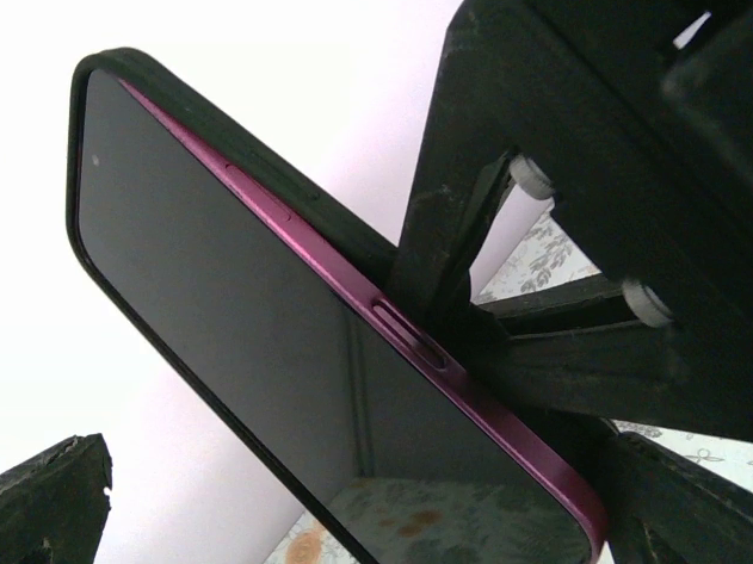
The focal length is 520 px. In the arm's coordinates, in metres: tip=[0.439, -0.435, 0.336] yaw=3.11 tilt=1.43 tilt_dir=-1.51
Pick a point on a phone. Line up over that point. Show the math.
Phone: pixel (251, 324)
Spot straight below the gripper: (421, 531)
Error right in the image ≈ -0.016 m
Error up in the image ≈ 0.032 m
Image right, in the arm's axes = (cos(yaw), sin(yaw)) = (cos(3.11), sin(3.11)) = (-1.000, 0.032)
Image up, in the arm's axes = (-sin(yaw), cos(yaw)) = (-0.032, -1.000)
Move = error right × image right + error up × image up = -0.016 × (-1.000, 0.032) + 0.032 × (-0.032, -1.000) = (0.015, -0.033) m
New position = tip + move = (0.439, -0.435) + (0.015, -0.033) = (0.454, -0.468) m
Distance to move = √(0.015² + (-0.033)²) = 0.036 m
Lined up already (within 0.02 m)? 0.036 ≥ 0.02, so no
